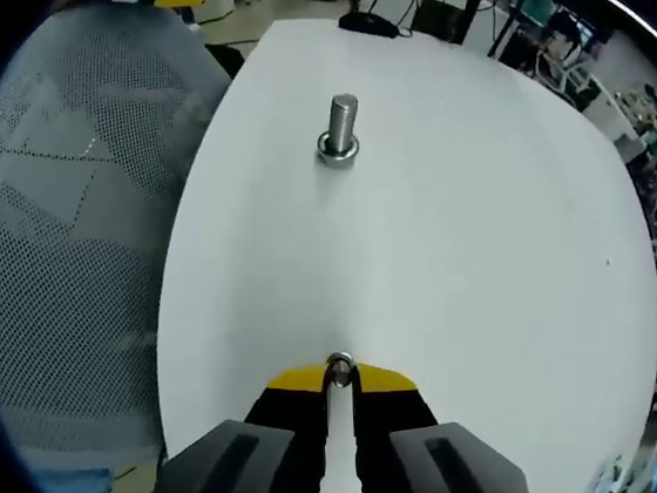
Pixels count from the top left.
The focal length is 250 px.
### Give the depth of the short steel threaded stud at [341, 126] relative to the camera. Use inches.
6.9 inches.

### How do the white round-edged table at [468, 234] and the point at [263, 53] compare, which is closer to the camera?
The white round-edged table at [468, 234].

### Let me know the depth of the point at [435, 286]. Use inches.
7.3 inches.

